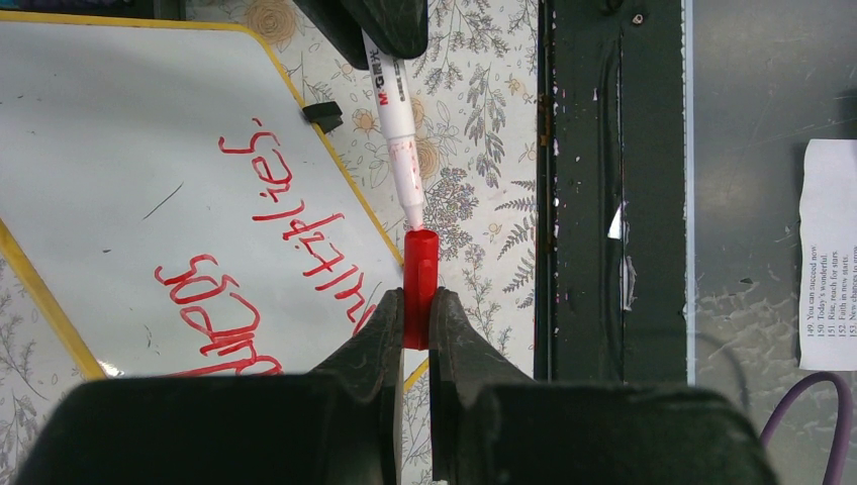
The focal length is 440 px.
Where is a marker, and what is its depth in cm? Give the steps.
Position in the image: (385, 66)
Edge pixels: (383, 52), (418, 229)
Size in the image = √((418 - 383)² + (229 - 52)²) = 180 px
Actual size ≈ 5.2 cm
Distance = focal length · actual size / size in the image = 440 · 5.2 / 180 = 12.7 cm
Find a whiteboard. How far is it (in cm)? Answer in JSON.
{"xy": [212, 257], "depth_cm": 24.8}
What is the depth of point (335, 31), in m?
0.118
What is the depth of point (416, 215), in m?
0.136
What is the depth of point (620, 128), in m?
0.388
